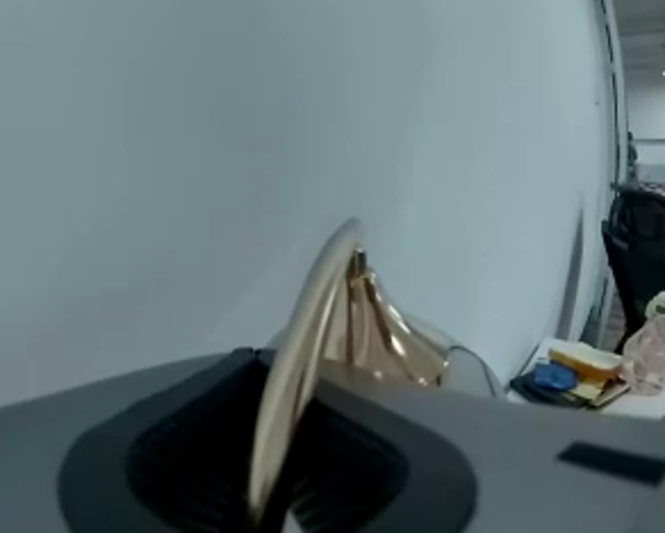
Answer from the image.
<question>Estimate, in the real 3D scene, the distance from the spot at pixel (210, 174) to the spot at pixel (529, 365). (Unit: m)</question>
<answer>Best guess: 0.76 meters.</answer>
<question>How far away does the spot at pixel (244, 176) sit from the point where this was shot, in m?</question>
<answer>I'd say 0.18 meters.</answer>
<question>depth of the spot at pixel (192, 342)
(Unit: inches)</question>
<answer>About 7 inches from the camera.</answer>
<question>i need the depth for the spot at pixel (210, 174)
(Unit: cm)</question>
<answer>The camera is 16 centimeters from the spot at pixel (210, 174).</answer>
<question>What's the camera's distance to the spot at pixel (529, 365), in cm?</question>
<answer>Somewhere near 71 centimeters.</answer>
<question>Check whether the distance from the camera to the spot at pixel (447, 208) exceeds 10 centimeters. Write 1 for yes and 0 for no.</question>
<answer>1</answer>
